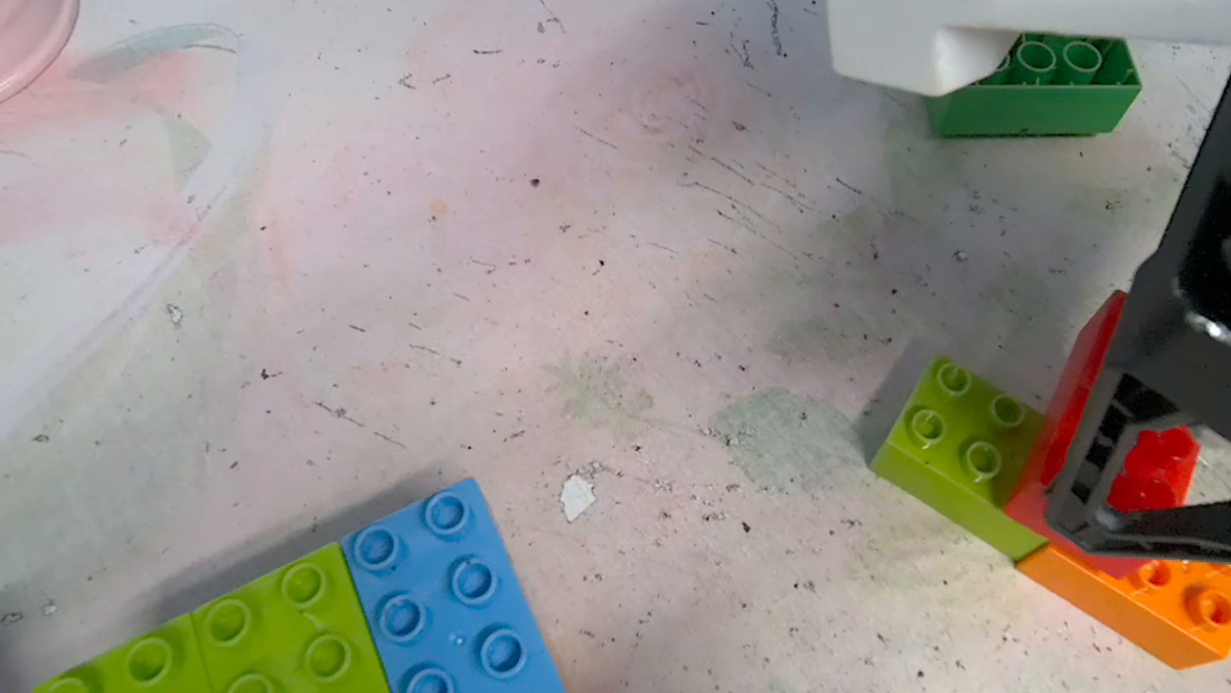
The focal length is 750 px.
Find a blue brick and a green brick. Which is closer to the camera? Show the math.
Blue brick: at (473, 681), depth ≈ 15.7 cm
Green brick: at (958, 443), depth ≈ 19.9 cm
Compare the depths: 15.7 < 19.9
Closer: blue brick
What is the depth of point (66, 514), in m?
0.207
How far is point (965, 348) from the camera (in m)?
0.234
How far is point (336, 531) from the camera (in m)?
0.207
